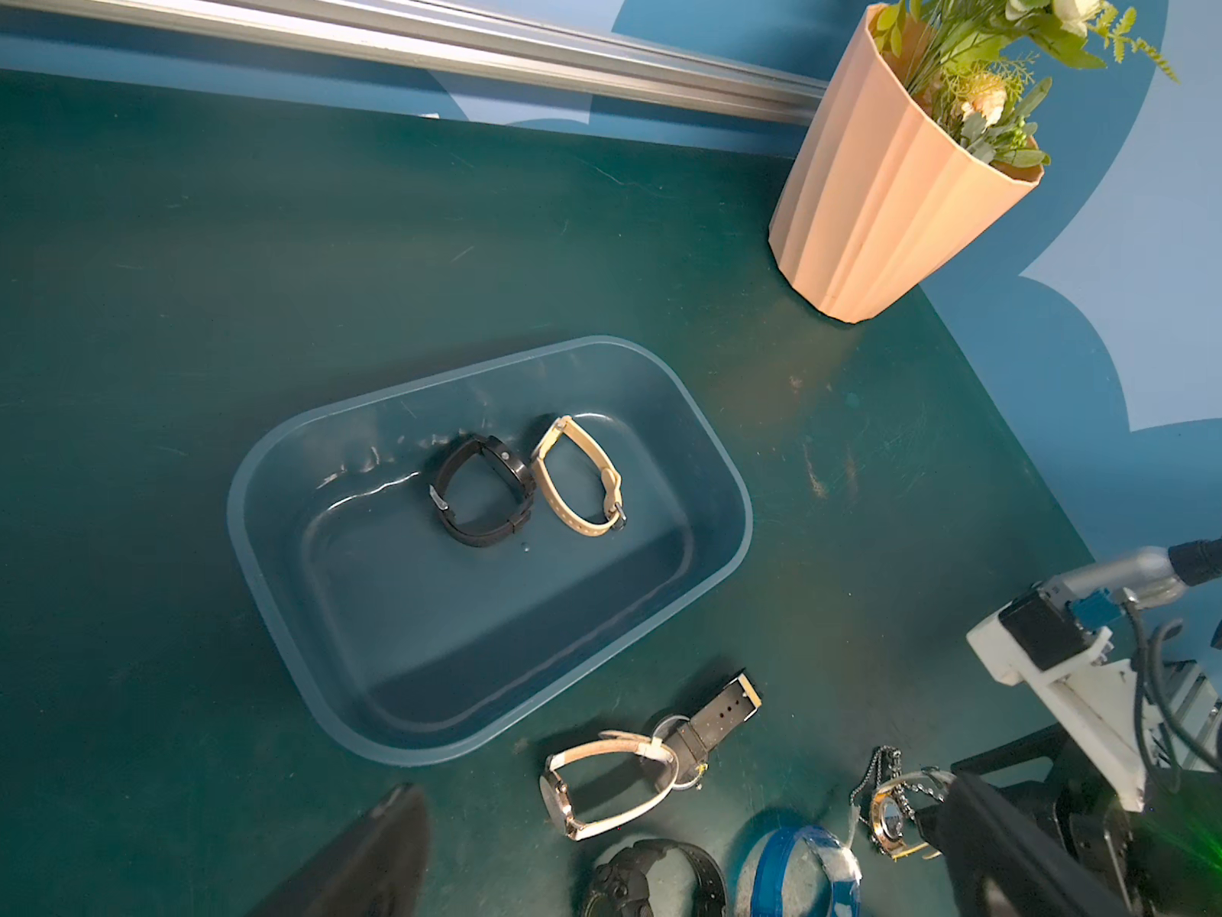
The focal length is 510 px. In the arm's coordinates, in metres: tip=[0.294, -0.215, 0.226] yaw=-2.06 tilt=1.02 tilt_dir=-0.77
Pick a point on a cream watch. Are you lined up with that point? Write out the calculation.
Cream watch: at (580, 477)
Where the gripper would land if lowered vertically: (515, 777)
Error right in the image ≈ 0.015 m
Error up in the image ≈ 0.165 m
Image right, in the arm's axes = (cos(yaw), sin(yaw)) = (cos(-2.06), sin(-2.06)) = (-0.470, -0.883)
Image up, in the arm's axes = (-sin(yaw), cos(yaw)) = (0.883, -0.470)
Move = error right * image right + error up * image up = 0.015 * (-0.470, -0.883) + 0.165 * (0.883, -0.470) = (0.139, -0.091) m
New position = tip + move = (0.294, -0.215) + (0.139, -0.091) = (0.433, -0.306) m
Distance to move = sqrt(0.139^2 + (-0.091)^2) = 0.166 m
Lined up (within 0.02 m)? 0.166 >= 0.02, so no
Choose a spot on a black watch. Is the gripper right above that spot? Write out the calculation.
Black watch: at (481, 499)
Where the gripper would land if lowered vertically: (515, 777)
Error right in the image ≈ -0.042 m
Error up in the image ≈ 0.137 m
Image right, in the arm's axes = (cos(yaw), sin(yaw)) = (cos(-2.06), sin(-2.06)) = (-0.470, -0.883)
Image up, in the arm's axes = (-sin(yaw), cos(yaw)) = (0.883, -0.470)
Move = error right * image right + error up * image up = -0.042 * (-0.470, -0.883) + 0.137 * (0.883, -0.470) = (0.141, -0.027) m
New position = tip + move = (0.294, -0.215) + (0.141, -0.027) = (0.435, -0.242) m
Distance to move = sqrt(0.141^2 + (-0.027)^2) = 0.144 m
Lined up (within 0.02 m)? 0.144 >= 0.02, so no
